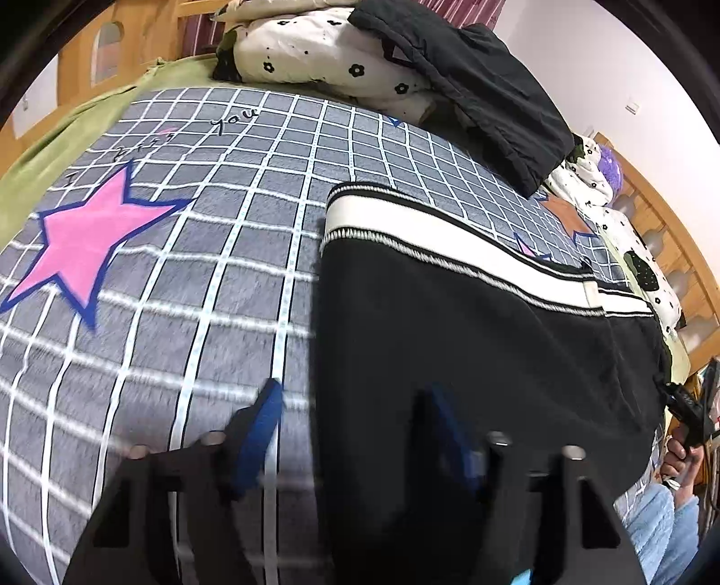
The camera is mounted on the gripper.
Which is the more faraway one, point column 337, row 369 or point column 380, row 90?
Point column 380, row 90

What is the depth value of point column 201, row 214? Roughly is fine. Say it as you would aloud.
One hundred sixty-five millimetres

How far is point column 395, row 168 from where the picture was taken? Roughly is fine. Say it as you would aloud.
Two hundred eighty-five millimetres

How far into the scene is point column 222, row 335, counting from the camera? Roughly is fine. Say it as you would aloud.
One hundred twenty-five millimetres

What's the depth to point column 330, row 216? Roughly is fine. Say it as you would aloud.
One hundred fifty-nine millimetres

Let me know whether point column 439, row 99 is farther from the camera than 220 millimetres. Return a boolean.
True

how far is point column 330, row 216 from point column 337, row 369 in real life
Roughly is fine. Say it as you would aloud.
Ninety-three millimetres

